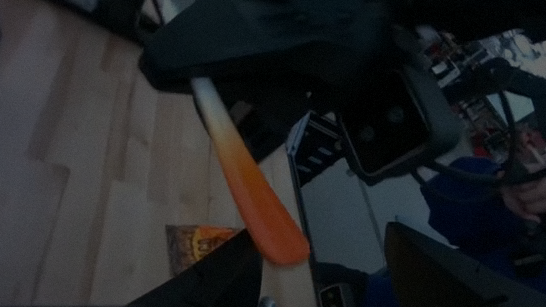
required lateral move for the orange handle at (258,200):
left
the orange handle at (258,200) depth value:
9.1 cm
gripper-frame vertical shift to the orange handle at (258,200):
up 1.8 cm
